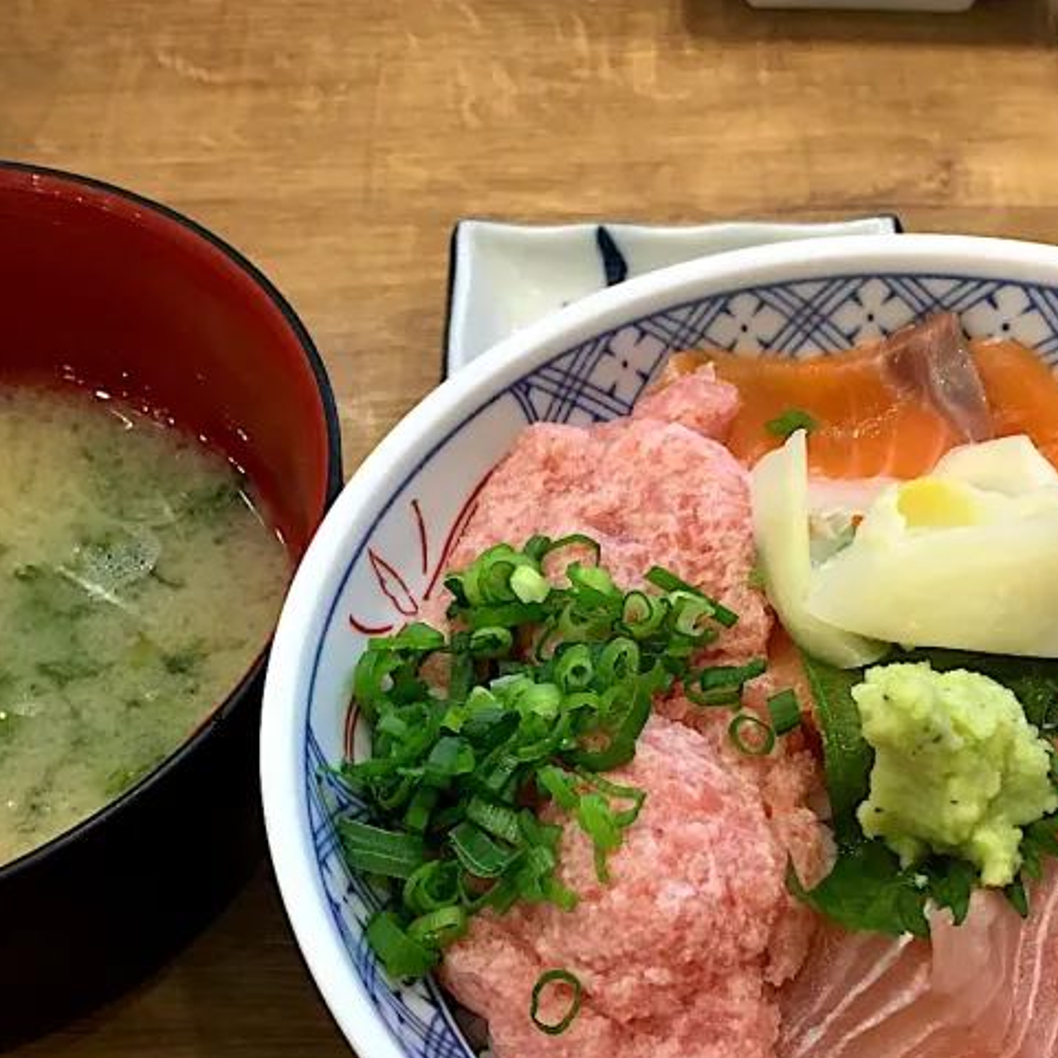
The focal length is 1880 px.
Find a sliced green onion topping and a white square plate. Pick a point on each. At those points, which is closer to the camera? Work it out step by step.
Sliced green onion topping: at (513, 735), depth: about 20.6 cm
White square plate: at (579, 267), depth: about 30.7 cm
Depths: 20.6 < 30.7
Closer to the camera: sliced green onion topping
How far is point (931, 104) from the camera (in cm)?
35.9
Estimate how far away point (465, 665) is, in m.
0.218
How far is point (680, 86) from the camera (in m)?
0.371
